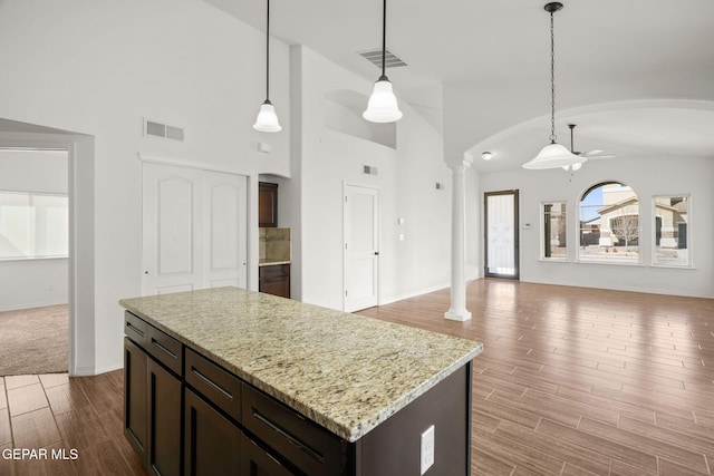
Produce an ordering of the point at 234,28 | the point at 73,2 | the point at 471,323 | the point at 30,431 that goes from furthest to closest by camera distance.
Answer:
the point at 471,323 > the point at 234,28 > the point at 73,2 > the point at 30,431

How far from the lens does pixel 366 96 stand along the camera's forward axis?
6.33 metres

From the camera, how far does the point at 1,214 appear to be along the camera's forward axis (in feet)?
20.5

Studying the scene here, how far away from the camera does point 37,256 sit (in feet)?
21.4

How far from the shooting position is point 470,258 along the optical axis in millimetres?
10320

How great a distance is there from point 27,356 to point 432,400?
15.7 feet

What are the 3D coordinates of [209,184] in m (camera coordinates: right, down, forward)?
(-1.79, -0.65, 4.41)

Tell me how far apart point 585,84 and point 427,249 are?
440 cm

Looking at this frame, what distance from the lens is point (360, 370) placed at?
1.22 metres

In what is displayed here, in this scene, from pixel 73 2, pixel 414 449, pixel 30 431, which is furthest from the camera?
pixel 73 2

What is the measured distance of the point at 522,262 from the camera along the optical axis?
9859 mm

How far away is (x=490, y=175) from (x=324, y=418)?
10608mm

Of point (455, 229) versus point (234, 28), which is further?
point (455, 229)

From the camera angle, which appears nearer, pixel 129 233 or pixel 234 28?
pixel 129 233

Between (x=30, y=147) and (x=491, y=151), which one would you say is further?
(x=491, y=151)

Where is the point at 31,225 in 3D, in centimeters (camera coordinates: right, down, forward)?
(-585, -22, 656)

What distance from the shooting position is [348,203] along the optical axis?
19.8 feet

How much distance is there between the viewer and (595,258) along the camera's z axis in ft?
29.1

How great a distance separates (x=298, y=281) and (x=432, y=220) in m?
3.97

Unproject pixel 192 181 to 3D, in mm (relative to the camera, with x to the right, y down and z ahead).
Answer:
(-1913, -662, 4238)

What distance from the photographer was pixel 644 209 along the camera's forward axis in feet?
26.6

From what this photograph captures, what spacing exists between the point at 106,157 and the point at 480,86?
4.81 m

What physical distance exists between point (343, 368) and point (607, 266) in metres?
9.43
